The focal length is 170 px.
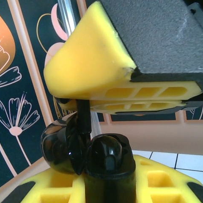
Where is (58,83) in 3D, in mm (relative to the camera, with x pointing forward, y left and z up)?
(68, 17, 7)

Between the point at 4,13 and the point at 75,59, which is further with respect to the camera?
the point at 4,13

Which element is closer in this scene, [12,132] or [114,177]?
[114,177]

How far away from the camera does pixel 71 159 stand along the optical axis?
71 mm

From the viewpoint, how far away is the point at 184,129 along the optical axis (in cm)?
67.8

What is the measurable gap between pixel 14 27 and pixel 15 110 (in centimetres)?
28.4

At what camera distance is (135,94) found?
71mm

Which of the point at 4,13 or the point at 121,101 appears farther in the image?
the point at 4,13

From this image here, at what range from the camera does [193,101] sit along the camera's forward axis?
0.085 meters

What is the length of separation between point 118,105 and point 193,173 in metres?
0.573

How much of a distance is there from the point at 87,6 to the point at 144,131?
2.011 ft

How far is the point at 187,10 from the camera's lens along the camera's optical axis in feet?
0.205

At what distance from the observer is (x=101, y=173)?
68mm

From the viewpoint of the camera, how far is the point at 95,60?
0.199ft

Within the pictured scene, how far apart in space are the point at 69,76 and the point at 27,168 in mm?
613

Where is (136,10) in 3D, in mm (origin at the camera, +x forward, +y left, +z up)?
(62, -13, 34)

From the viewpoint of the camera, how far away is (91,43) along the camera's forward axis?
6.2 cm
